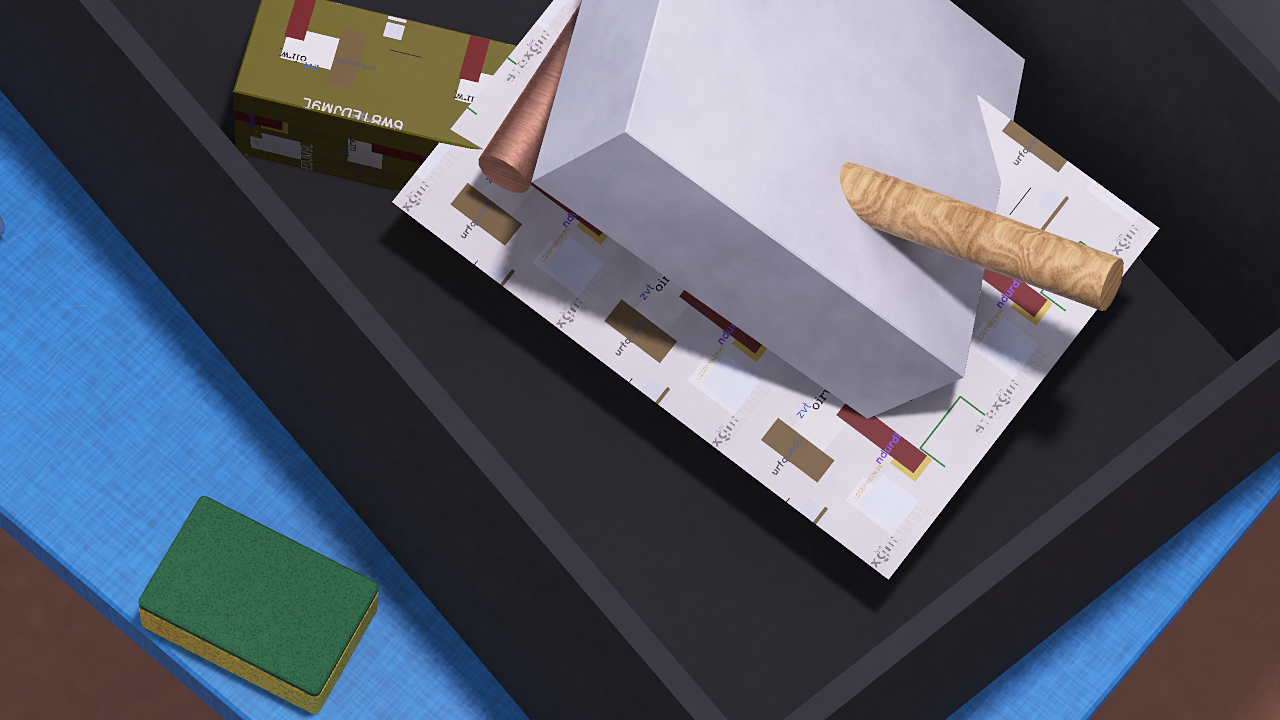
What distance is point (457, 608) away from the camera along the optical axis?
69.80 inches

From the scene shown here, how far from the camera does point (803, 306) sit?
1.725 m

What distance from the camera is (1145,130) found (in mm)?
1817

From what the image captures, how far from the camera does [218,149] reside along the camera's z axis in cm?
164.7

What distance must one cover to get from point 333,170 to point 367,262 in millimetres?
50

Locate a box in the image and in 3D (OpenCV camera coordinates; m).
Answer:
(761, 156), at (0.054, -0.090, 1.698)

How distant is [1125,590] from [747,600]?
0.184 meters

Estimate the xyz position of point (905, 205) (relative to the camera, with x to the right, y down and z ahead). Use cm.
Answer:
(11.9, -6.9, 171.6)

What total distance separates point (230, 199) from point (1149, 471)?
41.5cm

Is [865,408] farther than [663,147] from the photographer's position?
Yes

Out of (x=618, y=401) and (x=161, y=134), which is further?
(x=618, y=401)

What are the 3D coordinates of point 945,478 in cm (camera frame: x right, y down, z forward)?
(14.2, 5.5, 178.2)

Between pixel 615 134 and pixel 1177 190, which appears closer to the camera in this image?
pixel 615 134

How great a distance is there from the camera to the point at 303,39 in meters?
1.838

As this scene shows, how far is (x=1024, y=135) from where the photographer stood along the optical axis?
1.810m

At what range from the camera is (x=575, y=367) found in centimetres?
185.6

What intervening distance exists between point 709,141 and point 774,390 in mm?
163

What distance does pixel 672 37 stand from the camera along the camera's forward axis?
168.4cm
